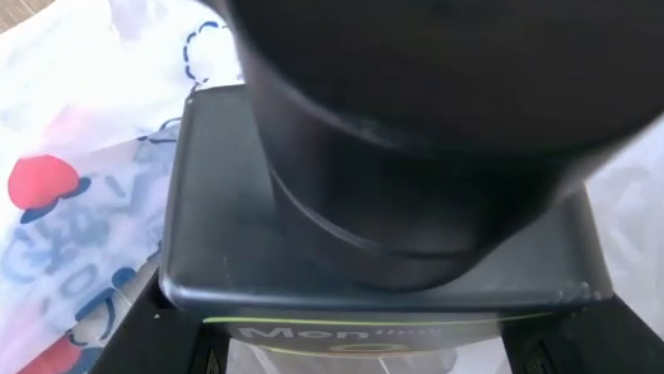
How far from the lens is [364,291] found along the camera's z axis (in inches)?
2.71

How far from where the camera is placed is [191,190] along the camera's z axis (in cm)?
7.4

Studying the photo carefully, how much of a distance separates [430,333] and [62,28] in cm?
17.4

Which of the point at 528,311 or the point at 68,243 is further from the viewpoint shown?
the point at 68,243

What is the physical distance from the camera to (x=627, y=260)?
0.174 meters

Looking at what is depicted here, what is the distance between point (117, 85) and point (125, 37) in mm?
21

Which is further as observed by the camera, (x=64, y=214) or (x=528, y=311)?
(x=64, y=214)

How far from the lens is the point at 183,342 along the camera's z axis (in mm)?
75

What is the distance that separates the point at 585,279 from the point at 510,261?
1.3 cm

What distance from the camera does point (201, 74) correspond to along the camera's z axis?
0.648 feet

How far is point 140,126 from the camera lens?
0.614 feet

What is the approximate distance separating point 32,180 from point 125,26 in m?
0.075

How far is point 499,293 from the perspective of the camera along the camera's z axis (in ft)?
0.233

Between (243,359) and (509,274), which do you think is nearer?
(509,274)

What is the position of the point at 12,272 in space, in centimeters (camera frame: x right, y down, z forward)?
(-12.6, 3.4, 15.7)

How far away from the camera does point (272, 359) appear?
0.147 metres

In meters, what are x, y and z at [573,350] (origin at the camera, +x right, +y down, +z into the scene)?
(0.042, 0.029, 0.072)
